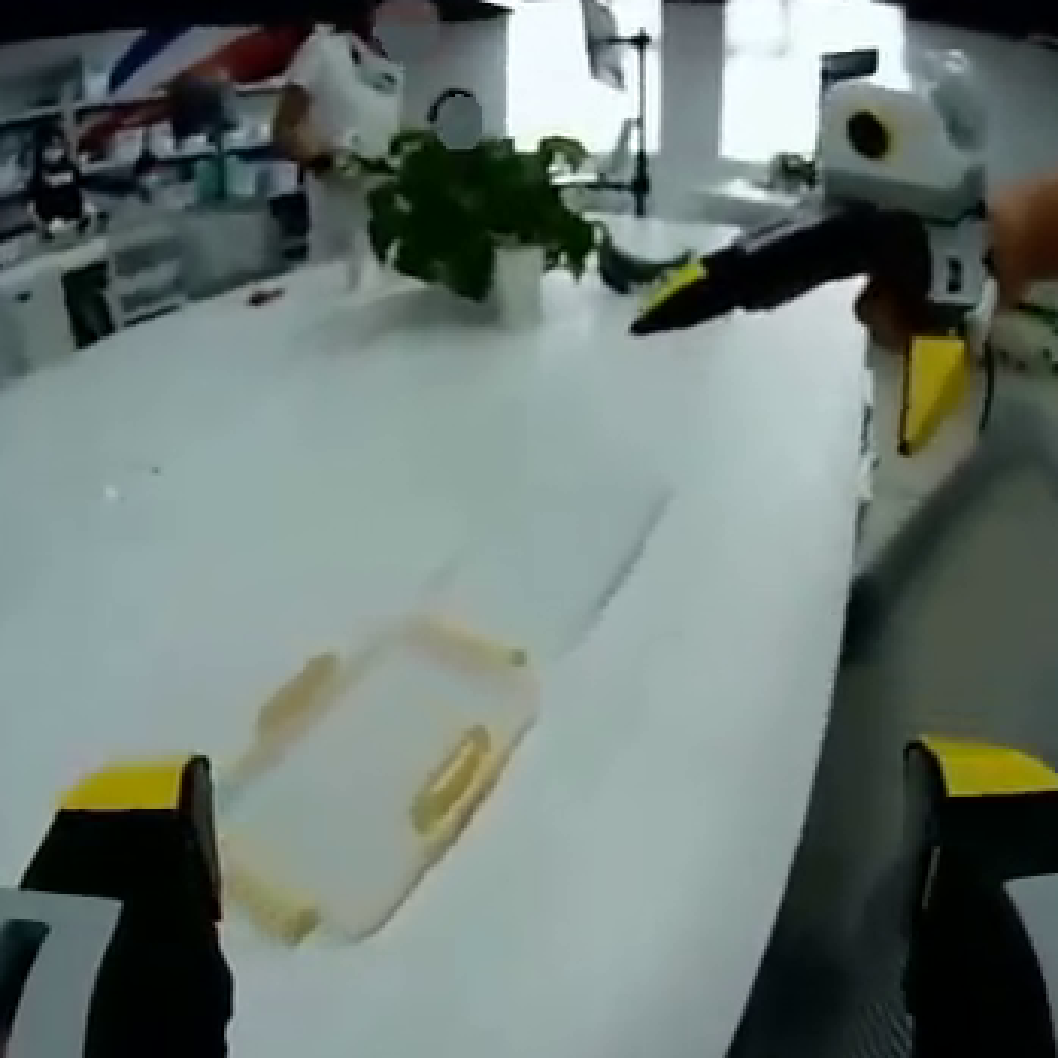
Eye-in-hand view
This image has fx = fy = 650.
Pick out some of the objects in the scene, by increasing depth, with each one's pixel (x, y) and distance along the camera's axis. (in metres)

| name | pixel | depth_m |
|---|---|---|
| black object | [774, 265] | 0.301 |
| green potted plant | [483, 222] | 0.857 |
| green potted plant | [792, 174] | 4.140 |

